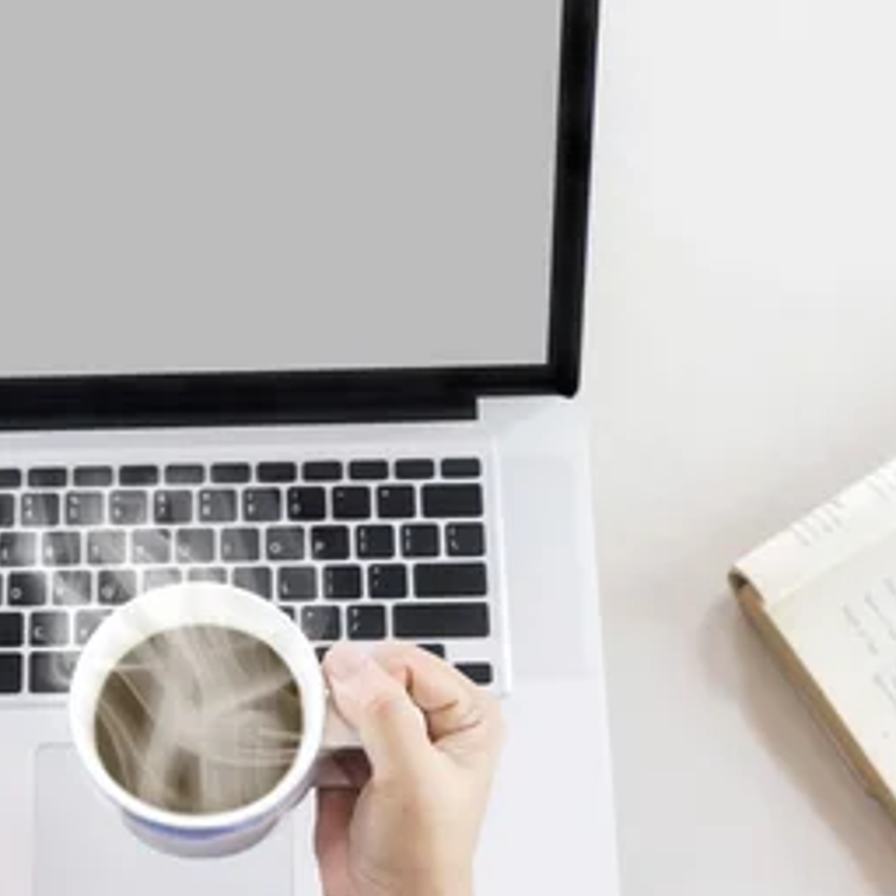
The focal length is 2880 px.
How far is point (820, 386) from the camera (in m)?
1.24
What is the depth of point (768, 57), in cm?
128.5
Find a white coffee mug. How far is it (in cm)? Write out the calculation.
Position in the image: (229, 617)
Opposite edges: (155, 593), (257, 841)
Size in pixels = sqrt((257 - 155)^2 + (841 - 593)^2) = 268 px
Physical size: about 9.7 cm
Distance = focal length * physical size / size in pixels = 2880 * 9.7 / 268 = 104.2 cm
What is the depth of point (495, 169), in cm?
114.4
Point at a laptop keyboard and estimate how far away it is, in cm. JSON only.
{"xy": [131, 540], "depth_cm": 119.2}
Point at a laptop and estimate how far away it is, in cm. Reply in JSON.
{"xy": [162, 372], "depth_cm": 119.2}
